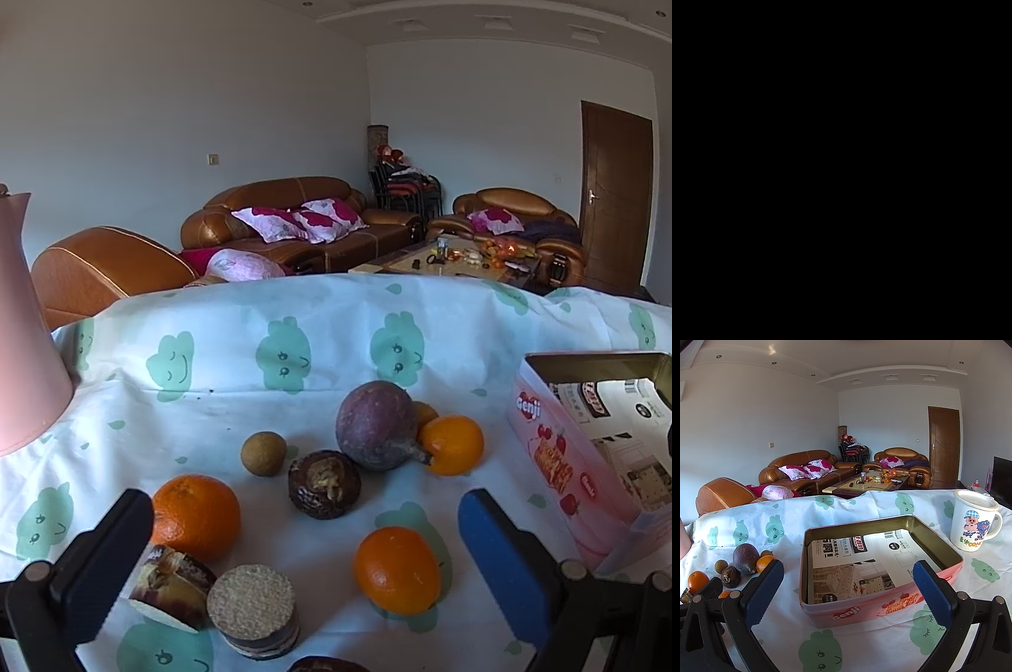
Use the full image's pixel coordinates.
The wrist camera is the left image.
Let's figure out how wide the small brown longan near x=262, y=452 is.
=> 26 mm.
Checking: how far is the purple passion fruit near x=377, y=425 from my camera right now?
=> 186 mm.
Give the depth of the small brown longan near x=262, y=452 relative to the camera.
=> 205 mm.
